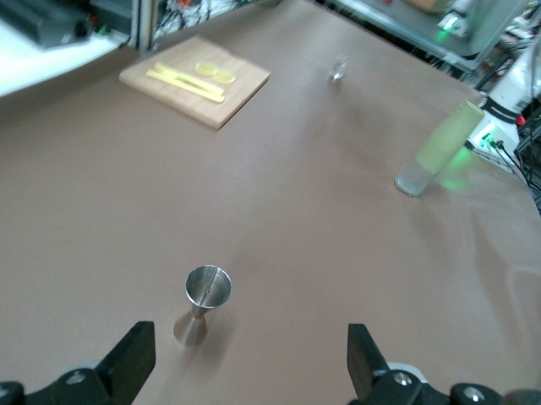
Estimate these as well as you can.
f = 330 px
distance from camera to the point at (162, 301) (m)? 0.420 m
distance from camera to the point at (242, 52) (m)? 0.998 m
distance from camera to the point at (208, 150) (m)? 0.647 m
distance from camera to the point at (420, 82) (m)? 1.433 m
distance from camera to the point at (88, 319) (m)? 0.376 m
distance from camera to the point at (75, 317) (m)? 0.373 m
